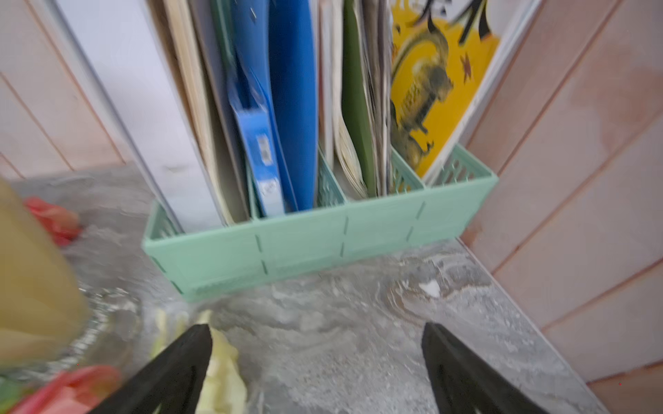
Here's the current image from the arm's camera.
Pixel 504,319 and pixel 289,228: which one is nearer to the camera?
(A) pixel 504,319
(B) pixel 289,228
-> (B)
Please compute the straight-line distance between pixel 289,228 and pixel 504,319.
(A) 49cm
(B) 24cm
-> (B)
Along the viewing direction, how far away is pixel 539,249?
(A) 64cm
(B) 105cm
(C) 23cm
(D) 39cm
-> (C)
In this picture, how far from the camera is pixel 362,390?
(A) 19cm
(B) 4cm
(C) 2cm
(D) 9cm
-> (A)
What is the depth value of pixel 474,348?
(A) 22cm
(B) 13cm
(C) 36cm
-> (A)
